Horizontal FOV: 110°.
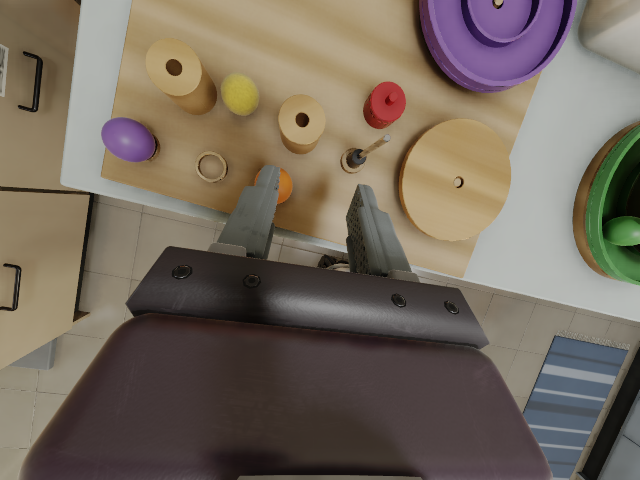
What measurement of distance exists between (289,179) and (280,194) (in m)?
0.02

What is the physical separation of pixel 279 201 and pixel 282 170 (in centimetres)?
2.7

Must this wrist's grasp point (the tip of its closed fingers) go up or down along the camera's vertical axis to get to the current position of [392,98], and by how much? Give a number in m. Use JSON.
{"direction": "up", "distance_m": 0.092}

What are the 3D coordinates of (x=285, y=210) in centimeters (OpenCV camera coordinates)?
(-3.5, -3.0, 22.8)

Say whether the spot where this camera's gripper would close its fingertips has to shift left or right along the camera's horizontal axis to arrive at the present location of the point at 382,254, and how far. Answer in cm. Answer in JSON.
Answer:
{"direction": "right", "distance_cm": 3.0}

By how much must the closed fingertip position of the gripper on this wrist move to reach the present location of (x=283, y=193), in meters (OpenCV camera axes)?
(-0.029, -0.010, 0.045)

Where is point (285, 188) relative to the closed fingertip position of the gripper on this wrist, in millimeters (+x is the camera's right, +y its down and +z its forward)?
(-27, -14, 44)

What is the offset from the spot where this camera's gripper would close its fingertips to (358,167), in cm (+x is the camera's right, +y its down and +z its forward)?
(4.1, -4.1, 7.3)

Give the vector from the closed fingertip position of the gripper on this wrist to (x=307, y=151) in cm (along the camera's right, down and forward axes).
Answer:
(-0.9, -5.3, 6.3)

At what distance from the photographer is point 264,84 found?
0.681 ft

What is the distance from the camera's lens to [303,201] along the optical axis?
0.23 metres

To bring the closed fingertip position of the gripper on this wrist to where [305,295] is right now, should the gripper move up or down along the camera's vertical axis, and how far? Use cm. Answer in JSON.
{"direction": "down", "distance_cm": 4.6}

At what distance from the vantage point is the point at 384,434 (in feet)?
0.14

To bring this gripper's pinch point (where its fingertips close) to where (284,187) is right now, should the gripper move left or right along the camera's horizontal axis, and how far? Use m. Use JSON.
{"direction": "left", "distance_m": 0.028}

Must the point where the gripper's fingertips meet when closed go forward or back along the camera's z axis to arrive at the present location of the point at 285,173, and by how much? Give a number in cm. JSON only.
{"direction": "forward", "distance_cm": 4.6}

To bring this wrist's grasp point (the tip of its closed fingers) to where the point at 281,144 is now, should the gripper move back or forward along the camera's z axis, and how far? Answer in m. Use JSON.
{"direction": "forward", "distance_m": 0.067}

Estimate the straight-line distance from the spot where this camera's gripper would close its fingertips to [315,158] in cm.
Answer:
8.9

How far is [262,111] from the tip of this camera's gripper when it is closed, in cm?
12.0

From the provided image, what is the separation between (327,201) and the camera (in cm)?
23.2

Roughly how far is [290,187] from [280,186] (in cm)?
1.2
